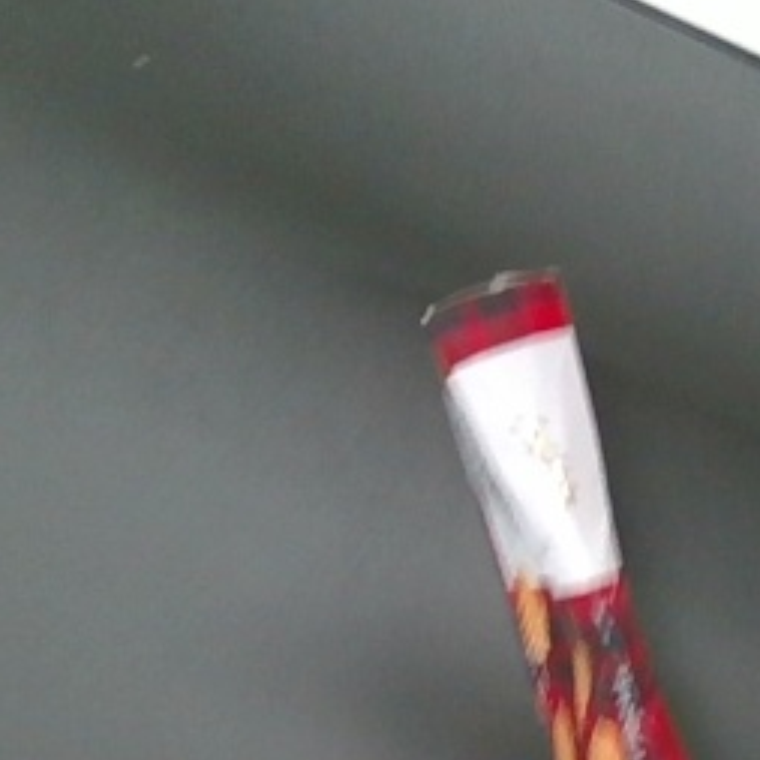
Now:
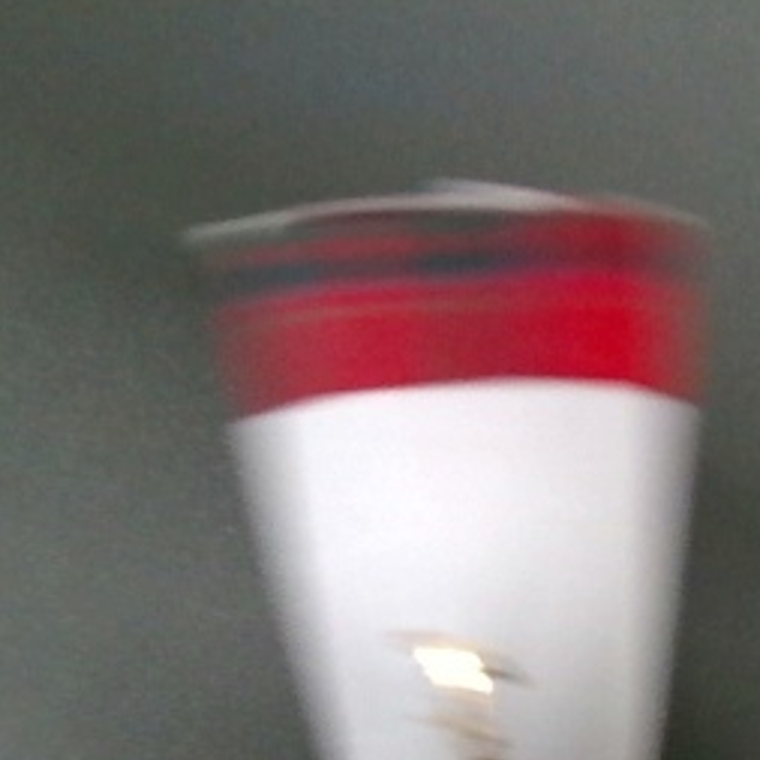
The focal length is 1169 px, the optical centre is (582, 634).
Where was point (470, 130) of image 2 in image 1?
[541, 208]
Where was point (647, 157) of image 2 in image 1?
[625, 216]
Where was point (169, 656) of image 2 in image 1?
[413, 464]
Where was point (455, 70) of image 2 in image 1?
[533, 179]
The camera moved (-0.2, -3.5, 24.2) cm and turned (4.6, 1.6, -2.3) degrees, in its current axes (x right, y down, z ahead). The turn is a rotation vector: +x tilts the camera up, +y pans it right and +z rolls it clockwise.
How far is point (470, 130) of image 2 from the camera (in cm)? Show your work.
In image 1: (541, 208)
Lens distortion: small
Without the rotation = (541, 208) rotated by (-4.6, -1.6, 2.3) degrees = (525, 309)
Parallax in y = 309 − 130 = 179 px
Pixels from centre = 309 − 634 = -325 px
Depth = (focal length × move down − pixels from centre × move ahead) ÷ parallax = (1169 × (-3.5) − (-325) × 24.2) ÷ 179 = (-4091.5 − (-7865)) ÷ 179 = 3773.5 ÷ 179 = 21.1 cm
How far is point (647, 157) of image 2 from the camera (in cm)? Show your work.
In image 1: (625, 216)
Lens distortion: small
Without the rotation = (625, 216) rotated by (-4.6, -1.6, 2.3) degrees = (606, 321)
Parallax in y = 321 − 157 = 164 px
Pixels from centre = 321 − 634 = -313 px
Depth = (focal length × move down − pixels from centre × move ahead) ÷ parallax = (1169 × (-3.5) − (-313) × 24.2) ÷ 164 = (-4091.5 − (-7574.6)) ÷ 164 = 3483.1 ÷ 164 = 21.2 cm
